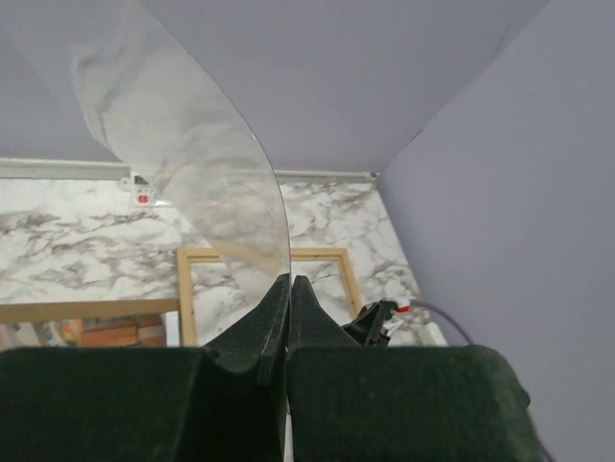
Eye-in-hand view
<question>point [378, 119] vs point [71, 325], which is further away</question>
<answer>point [378, 119]</answer>
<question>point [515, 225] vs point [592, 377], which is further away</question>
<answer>point [515, 225]</answer>
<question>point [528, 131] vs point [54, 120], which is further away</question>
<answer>point [528, 131]</answer>
